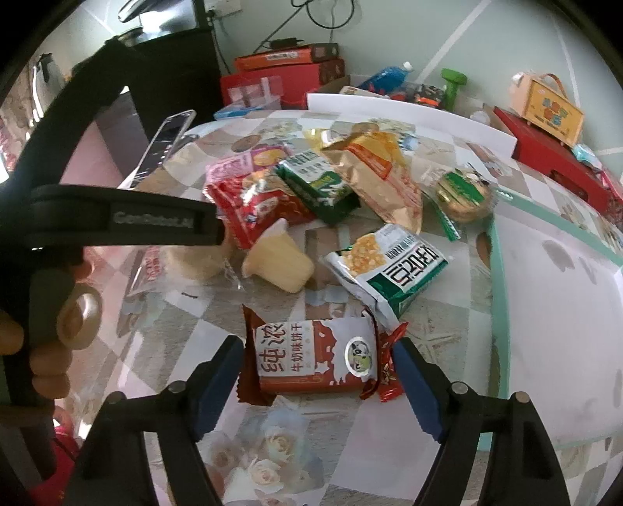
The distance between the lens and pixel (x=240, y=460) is 106 millimetres.
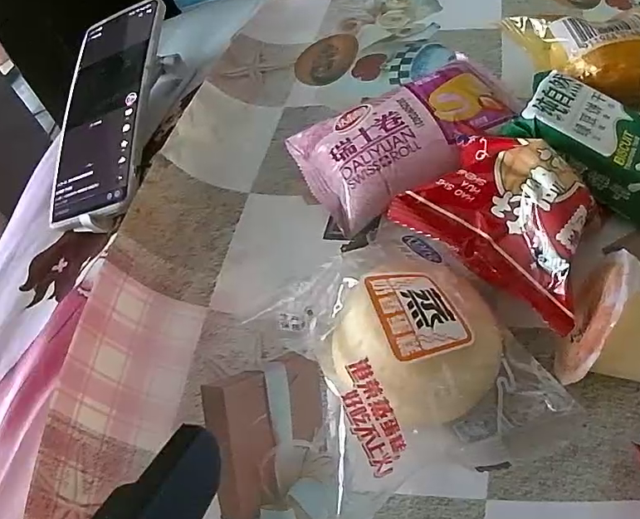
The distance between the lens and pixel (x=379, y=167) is 207 millimetres.
